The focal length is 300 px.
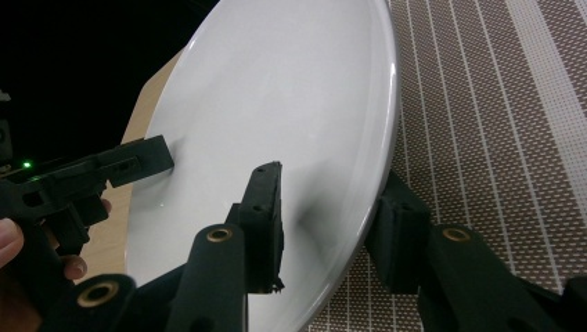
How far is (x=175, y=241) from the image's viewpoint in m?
0.186

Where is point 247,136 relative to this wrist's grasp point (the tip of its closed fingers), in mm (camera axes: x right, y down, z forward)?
(-36, -24, 65)

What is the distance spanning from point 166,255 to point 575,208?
201 mm

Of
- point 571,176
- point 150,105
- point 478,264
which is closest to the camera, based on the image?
point 478,264

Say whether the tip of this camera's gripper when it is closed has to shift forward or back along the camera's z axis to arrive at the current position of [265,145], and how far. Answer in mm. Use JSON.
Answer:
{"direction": "forward", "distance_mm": 51}

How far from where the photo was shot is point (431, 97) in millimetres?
171

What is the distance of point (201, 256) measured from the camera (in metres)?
0.063

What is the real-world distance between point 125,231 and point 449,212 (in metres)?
0.424

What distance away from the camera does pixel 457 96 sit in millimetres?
160

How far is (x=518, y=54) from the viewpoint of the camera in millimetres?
147

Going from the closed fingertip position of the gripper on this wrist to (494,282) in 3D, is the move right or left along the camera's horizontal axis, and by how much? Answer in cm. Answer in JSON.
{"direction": "right", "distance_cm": 2.9}

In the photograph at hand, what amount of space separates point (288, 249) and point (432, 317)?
47 millimetres

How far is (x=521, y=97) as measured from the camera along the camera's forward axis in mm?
139

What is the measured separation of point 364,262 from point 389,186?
0.095 m

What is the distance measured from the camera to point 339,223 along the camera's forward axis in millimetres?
91

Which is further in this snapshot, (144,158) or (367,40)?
(144,158)

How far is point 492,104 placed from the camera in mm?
147

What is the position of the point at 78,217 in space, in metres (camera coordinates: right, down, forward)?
(-0.138, 0.034, 0.192)

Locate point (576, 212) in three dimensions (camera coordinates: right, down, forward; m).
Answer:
(0.107, 0.018, 0.113)

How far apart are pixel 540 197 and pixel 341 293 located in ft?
0.339

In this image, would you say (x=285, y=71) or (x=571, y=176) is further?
(x=285, y=71)

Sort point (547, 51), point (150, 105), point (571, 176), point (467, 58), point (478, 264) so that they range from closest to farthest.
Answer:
point (478, 264), point (571, 176), point (547, 51), point (467, 58), point (150, 105)

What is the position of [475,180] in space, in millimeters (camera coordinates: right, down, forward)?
(85, 7, 140)

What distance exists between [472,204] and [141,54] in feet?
6.032

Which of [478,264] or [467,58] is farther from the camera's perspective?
[467,58]

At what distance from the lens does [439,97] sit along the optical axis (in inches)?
6.60

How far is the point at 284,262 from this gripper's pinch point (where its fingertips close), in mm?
31
